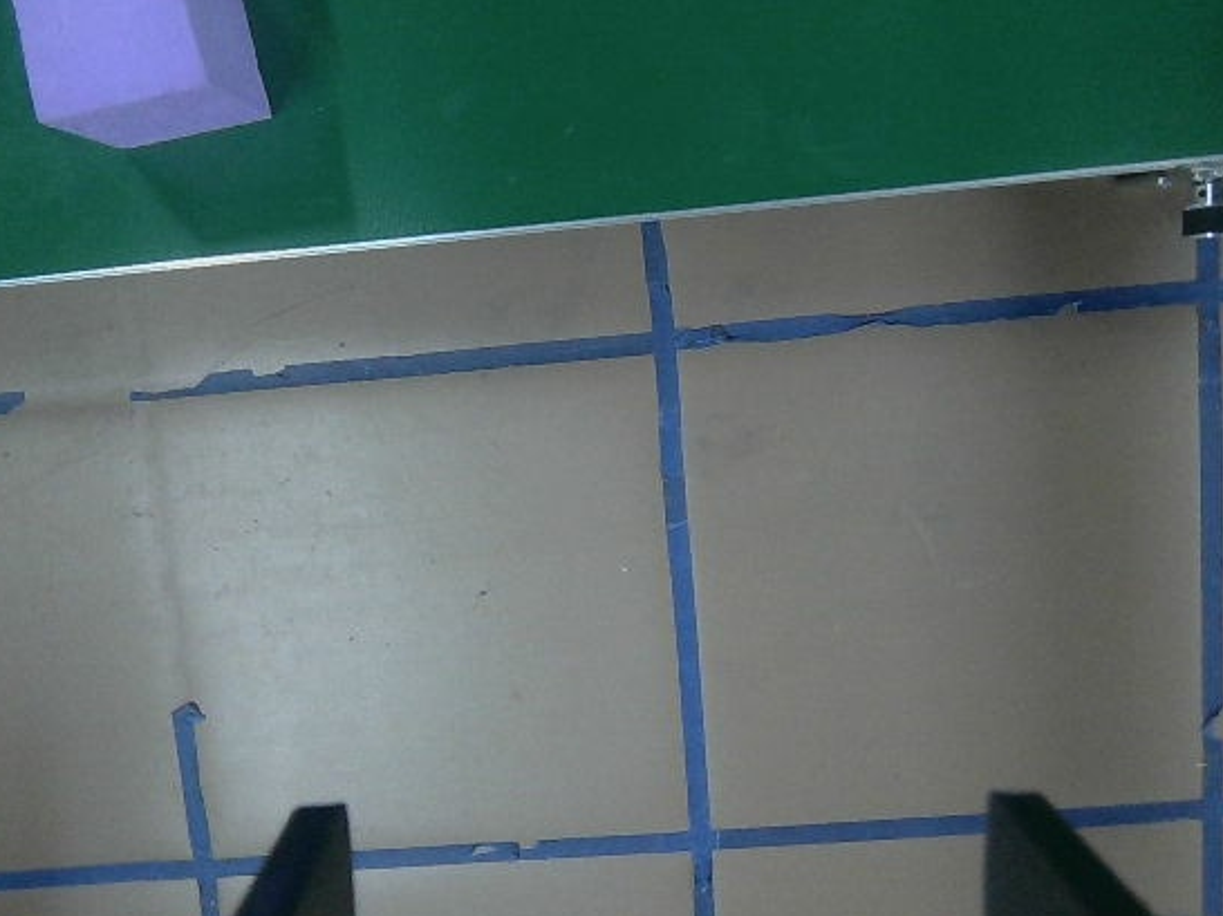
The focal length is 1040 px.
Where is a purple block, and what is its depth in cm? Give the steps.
Pixel: (133, 32)
Edge pixels: (23, 53), (244, 4)
Size in the image = sqrt((244 - 23)^2 + (53 - 4)^2) = 226 px
Actual size ≈ 7.8 cm
Depth = focal length * actual size / size in the image = 1040 * 7.8 / 226 = 35.9 cm
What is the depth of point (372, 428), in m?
0.48
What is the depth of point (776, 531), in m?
0.48
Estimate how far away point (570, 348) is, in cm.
47.1
